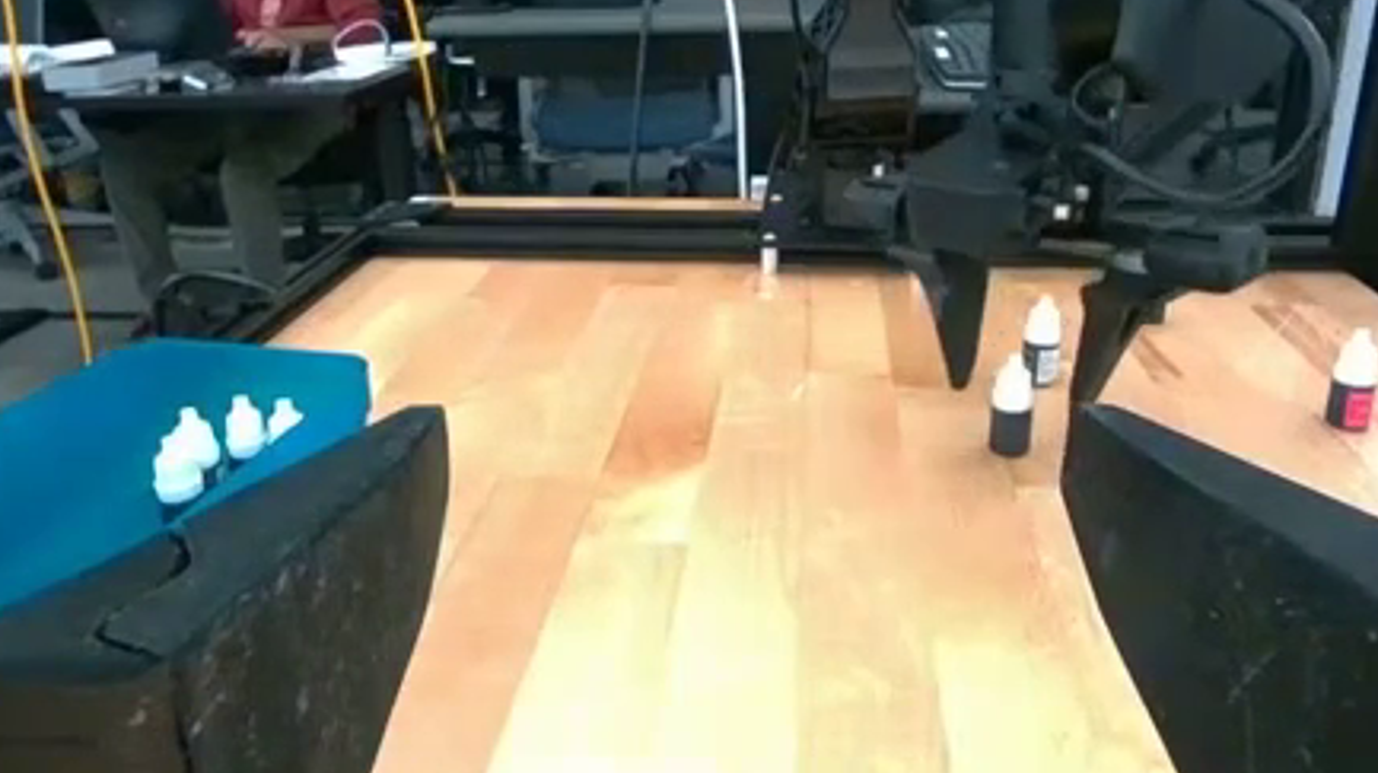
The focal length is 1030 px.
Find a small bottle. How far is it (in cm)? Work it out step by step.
Pixel: (1354, 376)
Edge pixels: (1345, 431), (1365, 331)
Size in the image = √((1365 - 1345)² + (431 - 331)²) = 102 px
Real size ≈ 5.0 cm
Depth = focal length × real size / size in the image = 1030 × 5.0 / 102 = 50.5 cm
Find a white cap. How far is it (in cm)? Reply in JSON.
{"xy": [1016, 383], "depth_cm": 49.3}
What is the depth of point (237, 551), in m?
0.07
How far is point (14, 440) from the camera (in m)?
0.43
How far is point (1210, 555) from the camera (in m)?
0.08
